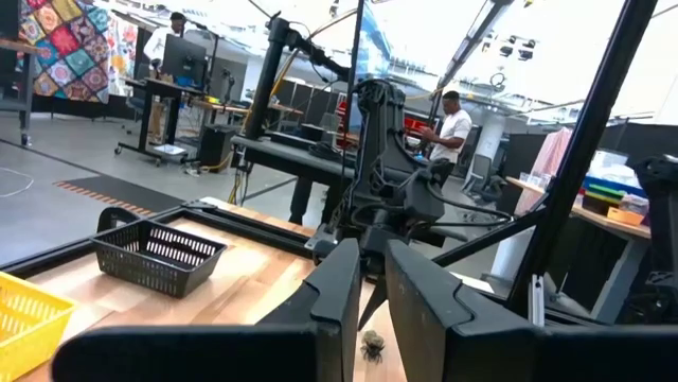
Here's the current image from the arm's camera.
gripper lateral delta to the yellow bin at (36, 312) ... Left: 0.315m.
wrist cam up-down from the gripper's centerline to the yellow bin ... Down: 0.170m.
range to the yellow bin ... 0.338m.
